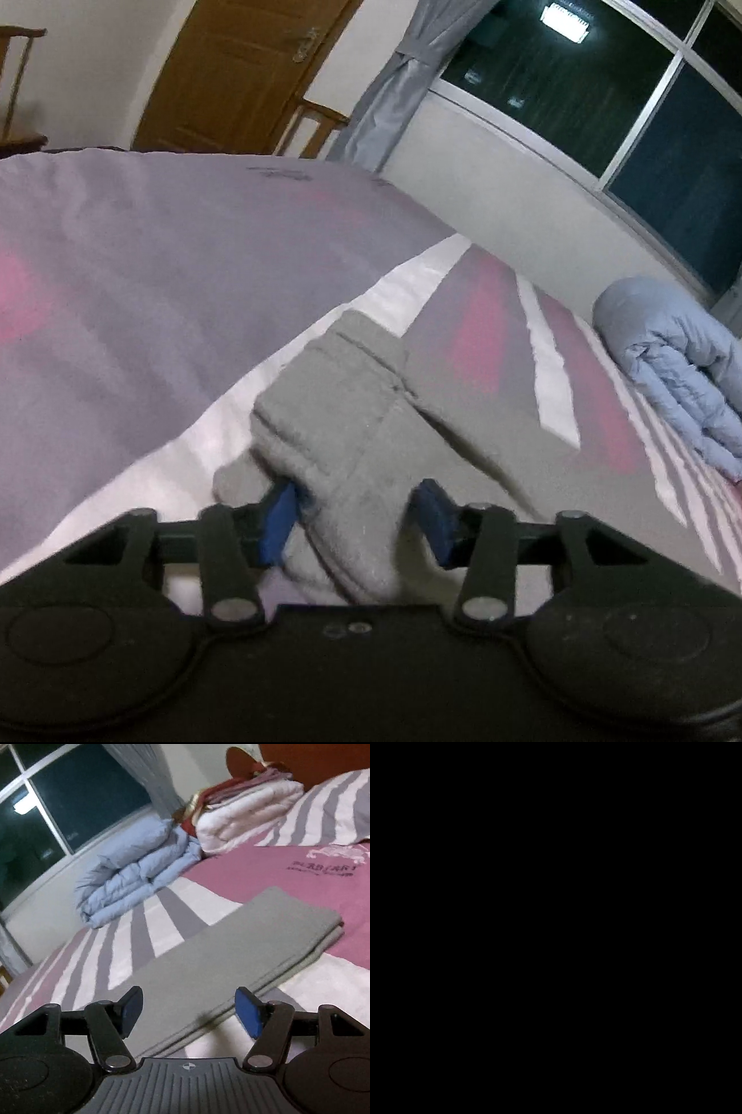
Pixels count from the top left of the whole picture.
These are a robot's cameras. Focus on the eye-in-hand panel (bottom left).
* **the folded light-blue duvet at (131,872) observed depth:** 87 centimetres
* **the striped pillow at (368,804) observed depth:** 32 centimetres
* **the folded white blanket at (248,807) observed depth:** 80 centimetres
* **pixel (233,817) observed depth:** 81 centimetres
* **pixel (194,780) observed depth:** 165 centimetres
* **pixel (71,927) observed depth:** 170 centimetres
